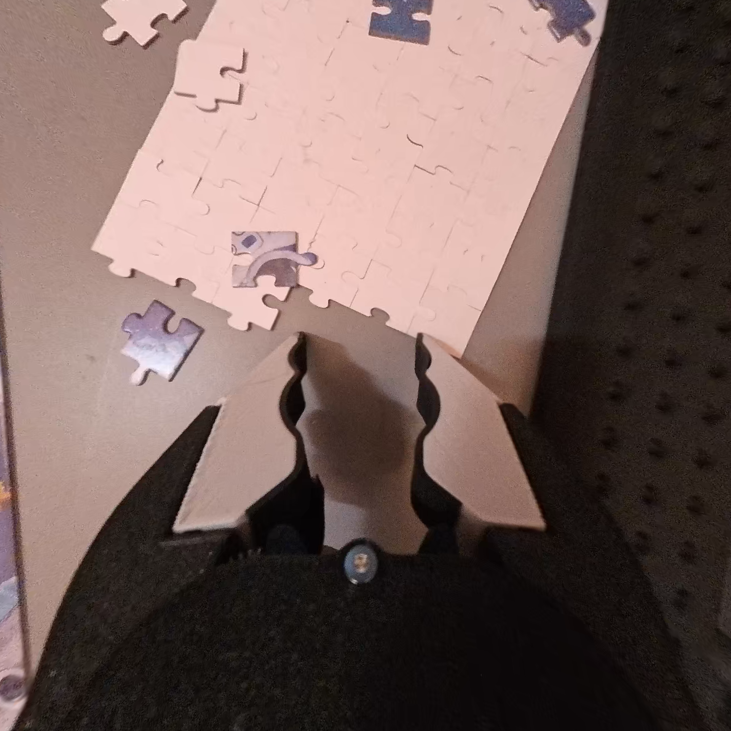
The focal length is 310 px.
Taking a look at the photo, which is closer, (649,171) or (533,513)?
(533,513)

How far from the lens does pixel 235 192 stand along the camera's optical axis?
6.07 inches

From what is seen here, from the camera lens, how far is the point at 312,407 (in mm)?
154

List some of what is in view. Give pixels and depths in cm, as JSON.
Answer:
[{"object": "puzzle", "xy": [336, 158], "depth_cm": 15.8}]

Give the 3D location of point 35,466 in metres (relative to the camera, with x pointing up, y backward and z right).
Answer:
(-0.048, -0.144, -0.155)

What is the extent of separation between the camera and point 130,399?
0.148 m

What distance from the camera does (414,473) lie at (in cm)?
7.8

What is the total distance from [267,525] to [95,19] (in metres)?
0.250

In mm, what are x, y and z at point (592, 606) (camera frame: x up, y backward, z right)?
(-39, -50, 37)

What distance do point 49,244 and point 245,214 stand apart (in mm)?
94

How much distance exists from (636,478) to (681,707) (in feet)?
0.427

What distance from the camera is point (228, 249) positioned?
0.153m

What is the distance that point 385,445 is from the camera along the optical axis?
0.509ft

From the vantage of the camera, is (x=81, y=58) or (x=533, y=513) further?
(x=81, y=58)

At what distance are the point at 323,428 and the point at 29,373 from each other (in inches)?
5.55

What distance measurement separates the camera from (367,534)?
0.502ft

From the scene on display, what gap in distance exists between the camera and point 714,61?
5.93 inches

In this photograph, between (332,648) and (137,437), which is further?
(137,437)
